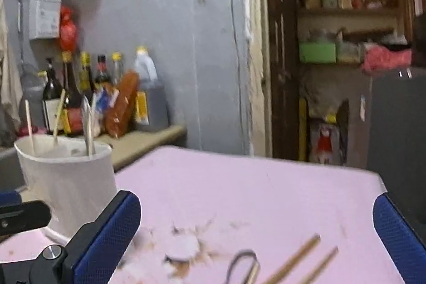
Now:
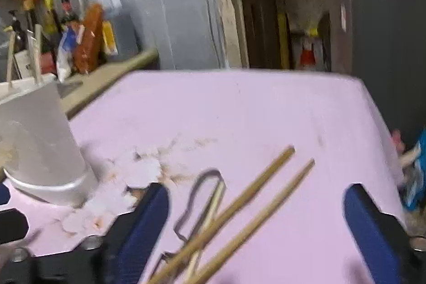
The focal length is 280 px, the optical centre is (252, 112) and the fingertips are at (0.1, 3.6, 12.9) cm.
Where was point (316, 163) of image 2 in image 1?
[339, 251]
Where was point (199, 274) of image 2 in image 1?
out of view
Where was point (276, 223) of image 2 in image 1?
out of view
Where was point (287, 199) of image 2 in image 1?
[315, 280]
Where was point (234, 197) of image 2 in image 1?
[268, 275]
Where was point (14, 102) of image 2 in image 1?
[64, 163]
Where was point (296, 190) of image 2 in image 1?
[322, 273]
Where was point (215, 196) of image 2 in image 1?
[251, 274]
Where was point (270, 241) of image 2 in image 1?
out of view
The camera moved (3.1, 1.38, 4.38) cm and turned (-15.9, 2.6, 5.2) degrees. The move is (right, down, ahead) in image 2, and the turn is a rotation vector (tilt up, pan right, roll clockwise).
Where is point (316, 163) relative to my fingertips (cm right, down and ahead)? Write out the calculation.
In image 1: (339, 251)
Lens distortion: too large to triangulate
Depth by eye ≈ 26.6 cm
Right of the camera ≈ 6.2 cm
Down from the camera ≈ 5.0 cm
From the fingertips = (right, down, depth) - fingertips = (6.2, 5.0, 26.6) - (0.1, 3.6, 12.9) = (6.1, 1.4, 13.7) cm
Would closing now pinch that exact spot? no
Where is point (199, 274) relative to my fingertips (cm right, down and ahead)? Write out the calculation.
In image 1: out of view, so can't triangulate
Depth by eye ≈ 16.7 cm
Right of the camera ≈ -3.7 cm
Down from the camera ≈ 11.1 cm
From the fingertips = (right, down, depth) - fingertips = (-3.7, 11.1, 16.7) - (0.1, 3.6, 12.9) = (-3.8, 7.5, 3.8) cm
Would closing now pinch that exact spot? no
